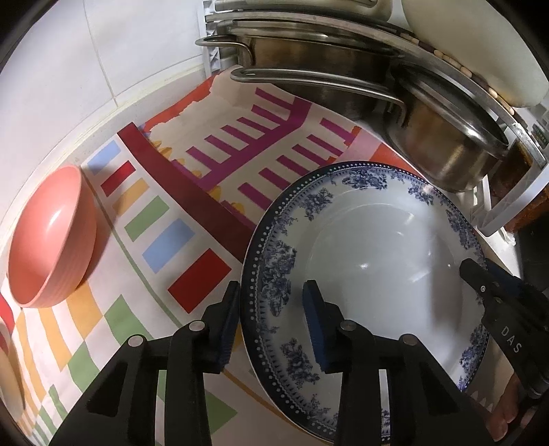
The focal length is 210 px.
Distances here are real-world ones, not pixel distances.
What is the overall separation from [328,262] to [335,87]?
13.7 centimetres

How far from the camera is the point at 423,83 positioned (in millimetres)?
107

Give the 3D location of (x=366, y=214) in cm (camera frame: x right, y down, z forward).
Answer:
(7.1, -1.4, 14.6)

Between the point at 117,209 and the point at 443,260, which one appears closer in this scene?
the point at 443,260

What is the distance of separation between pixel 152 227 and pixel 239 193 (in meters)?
0.073

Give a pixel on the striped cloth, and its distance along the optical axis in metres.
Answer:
(161, 240), 0.138 metres

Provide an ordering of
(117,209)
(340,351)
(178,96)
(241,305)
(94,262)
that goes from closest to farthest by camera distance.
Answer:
(340,351) → (241,305) → (94,262) → (117,209) → (178,96)

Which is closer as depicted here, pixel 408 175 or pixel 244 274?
pixel 244 274

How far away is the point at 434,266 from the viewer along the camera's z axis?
0.421 feet

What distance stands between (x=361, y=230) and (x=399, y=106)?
0.131 meters

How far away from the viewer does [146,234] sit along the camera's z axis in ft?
0.459

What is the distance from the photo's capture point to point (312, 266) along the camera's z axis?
0.129 meters

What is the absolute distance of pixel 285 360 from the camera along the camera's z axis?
0.095m

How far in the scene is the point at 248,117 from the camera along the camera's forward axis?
208mm

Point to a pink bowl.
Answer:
(48, 237)

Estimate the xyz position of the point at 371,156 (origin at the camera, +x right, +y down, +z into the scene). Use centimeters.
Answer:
(9.5, -7.4, 17.8)

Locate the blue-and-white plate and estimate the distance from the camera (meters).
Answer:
(377, 261), 0.132 meters

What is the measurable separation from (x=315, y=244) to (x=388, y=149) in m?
0.131

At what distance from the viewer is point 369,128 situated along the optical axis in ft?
0.679

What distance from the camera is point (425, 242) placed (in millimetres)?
138
